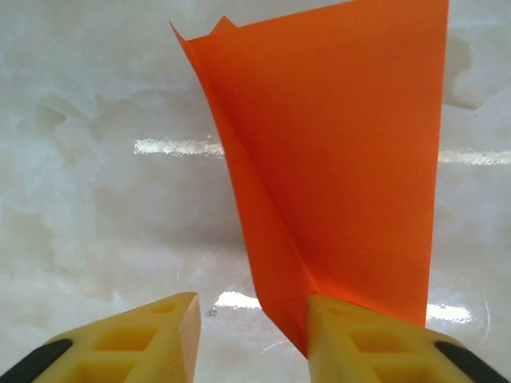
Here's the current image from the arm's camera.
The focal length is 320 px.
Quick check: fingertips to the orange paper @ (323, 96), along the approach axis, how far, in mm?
50 millimetres
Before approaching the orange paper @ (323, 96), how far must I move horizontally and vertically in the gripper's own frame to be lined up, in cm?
right 2.6 centimetres, then up 5.4 centimetres
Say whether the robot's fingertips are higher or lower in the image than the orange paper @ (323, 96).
lower
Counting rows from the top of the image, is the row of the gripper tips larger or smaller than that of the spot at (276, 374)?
smaller
